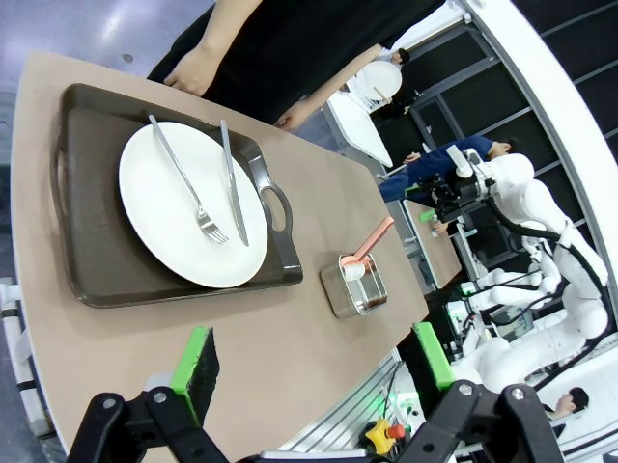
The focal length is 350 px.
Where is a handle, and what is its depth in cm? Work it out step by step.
Location: (387, 222)
Edge pixels: (356, 258), (391, 217)
Size in the image = √((391 − 356)² + (258 − 217)²) = 54 px
Physical size ≈ 10.8 cm
Depth = focal length × physical size / size in the image = 350 × 10.8 / 54 = 70.0 cm
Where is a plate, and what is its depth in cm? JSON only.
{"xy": [159, 204], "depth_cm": 41.3}
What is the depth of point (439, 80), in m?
4.155
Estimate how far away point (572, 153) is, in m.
3.228
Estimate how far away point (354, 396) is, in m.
0.866
